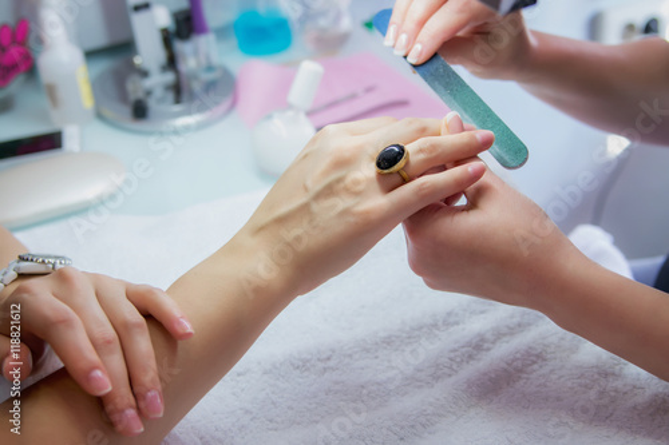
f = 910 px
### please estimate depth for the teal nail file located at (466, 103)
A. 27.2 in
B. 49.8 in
A

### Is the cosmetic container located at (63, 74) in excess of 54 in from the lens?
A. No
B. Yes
A

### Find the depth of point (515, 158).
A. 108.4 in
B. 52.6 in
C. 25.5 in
C

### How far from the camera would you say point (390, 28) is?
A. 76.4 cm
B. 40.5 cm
A

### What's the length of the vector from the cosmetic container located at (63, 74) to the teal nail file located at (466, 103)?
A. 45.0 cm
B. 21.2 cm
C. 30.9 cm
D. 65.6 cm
A

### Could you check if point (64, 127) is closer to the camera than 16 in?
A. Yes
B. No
B

